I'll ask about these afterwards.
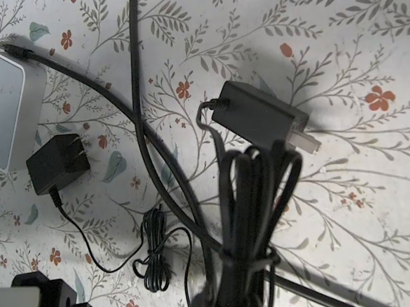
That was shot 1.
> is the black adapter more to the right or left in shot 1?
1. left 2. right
1
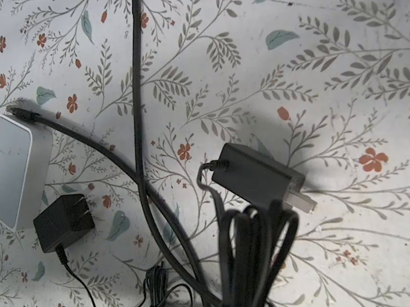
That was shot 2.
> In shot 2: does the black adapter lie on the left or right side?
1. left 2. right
1
